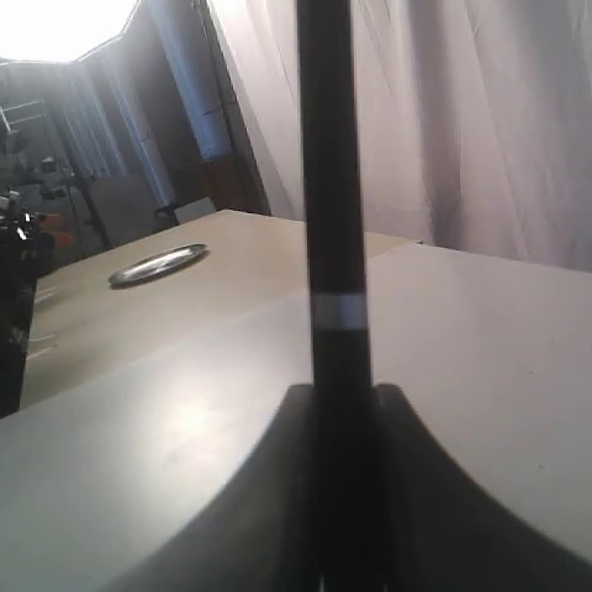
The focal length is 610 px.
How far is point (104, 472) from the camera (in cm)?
59.1
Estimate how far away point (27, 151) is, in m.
3.313
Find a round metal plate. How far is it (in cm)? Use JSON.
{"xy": [168, 262], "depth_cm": 148.7}
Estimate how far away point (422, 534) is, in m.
0.072
